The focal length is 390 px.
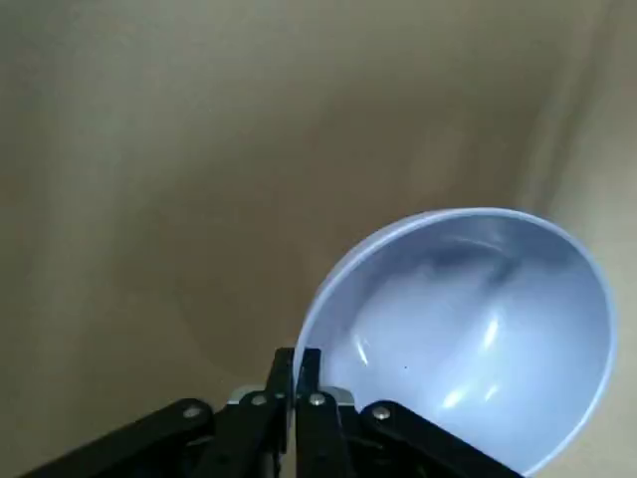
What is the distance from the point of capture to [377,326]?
179 mm

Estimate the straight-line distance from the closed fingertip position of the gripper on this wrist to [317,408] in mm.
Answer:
53

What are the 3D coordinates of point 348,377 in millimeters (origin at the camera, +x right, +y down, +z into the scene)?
(13, 61, 177)

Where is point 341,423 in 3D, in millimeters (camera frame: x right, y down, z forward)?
(6, 46, 98)

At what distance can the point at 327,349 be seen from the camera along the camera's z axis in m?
0.169

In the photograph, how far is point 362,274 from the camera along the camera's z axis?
163 mm

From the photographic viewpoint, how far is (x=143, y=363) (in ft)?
0.676

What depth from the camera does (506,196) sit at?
0.212m

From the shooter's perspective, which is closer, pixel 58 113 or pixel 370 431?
pixel 370 431

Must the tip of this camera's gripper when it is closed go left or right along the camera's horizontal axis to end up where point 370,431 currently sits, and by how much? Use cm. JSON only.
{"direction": "right", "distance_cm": 2.1}

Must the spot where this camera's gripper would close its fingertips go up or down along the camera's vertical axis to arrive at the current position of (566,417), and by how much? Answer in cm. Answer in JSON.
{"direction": "down", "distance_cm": 2.3}

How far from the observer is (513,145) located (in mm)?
206

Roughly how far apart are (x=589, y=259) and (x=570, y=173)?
9.3 cm

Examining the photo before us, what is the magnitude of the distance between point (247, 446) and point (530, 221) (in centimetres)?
11.6

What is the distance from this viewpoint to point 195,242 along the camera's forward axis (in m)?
0.195

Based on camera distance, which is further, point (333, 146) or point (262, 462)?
point (333, 146)

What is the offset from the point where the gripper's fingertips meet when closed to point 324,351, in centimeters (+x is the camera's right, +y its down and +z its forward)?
(1.0, -0.4, 1.2)

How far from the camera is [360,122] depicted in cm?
19.2

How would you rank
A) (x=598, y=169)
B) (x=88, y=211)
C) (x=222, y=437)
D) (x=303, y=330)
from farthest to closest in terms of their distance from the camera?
(x=598, y=169)
(x=88, y=211)
(x=303, y=330)
(x=222, y=437)

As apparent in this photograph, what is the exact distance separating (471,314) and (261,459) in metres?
0.123

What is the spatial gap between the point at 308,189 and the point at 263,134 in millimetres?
34

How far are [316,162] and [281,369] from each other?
4.12 inches

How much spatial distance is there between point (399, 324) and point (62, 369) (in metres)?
0.175

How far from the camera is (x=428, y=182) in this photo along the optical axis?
0.204 meters

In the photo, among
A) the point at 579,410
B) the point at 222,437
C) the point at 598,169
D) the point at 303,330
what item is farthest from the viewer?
the point at 598,169

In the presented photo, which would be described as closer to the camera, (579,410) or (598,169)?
(579,410)

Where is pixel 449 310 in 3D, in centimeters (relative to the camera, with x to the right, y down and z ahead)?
(6.0, 3.1, 18.0)
